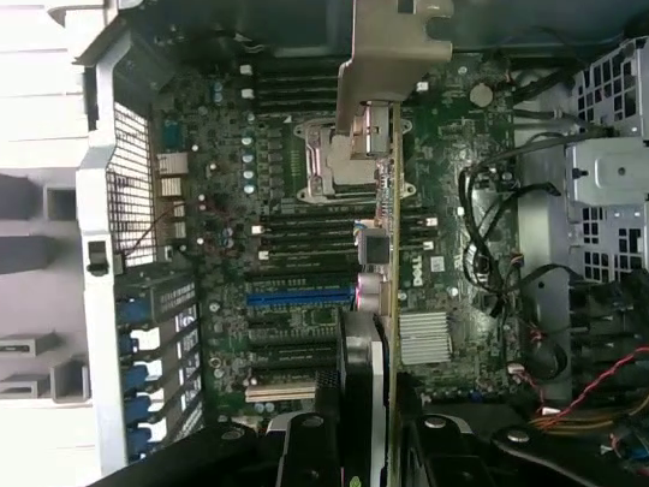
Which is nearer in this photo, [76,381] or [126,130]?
[126,130]

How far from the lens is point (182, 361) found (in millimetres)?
367

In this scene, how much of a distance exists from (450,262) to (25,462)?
1.402ft

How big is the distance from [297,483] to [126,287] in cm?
25.4

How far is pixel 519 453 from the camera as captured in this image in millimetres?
91

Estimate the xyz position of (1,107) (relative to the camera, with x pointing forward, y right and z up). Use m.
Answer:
(0.435, -0.292, 0.123)

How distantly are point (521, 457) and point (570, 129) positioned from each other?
405 mm

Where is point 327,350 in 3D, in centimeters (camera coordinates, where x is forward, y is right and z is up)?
(41.7, 0.3, -9.4)

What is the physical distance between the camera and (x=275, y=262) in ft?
1.358

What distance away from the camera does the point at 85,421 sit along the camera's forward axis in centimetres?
44.4

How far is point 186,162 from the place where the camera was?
0.384m

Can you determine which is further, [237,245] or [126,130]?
[237,245]

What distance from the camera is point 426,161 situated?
0.411 meters

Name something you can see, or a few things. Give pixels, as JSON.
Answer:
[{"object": "silver end bracket", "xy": [391, 55]}]

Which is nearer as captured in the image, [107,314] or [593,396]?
[107,314]

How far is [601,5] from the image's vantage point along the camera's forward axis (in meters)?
0.320

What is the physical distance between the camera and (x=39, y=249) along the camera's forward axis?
1.401 ft

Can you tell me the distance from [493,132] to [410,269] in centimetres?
14.1
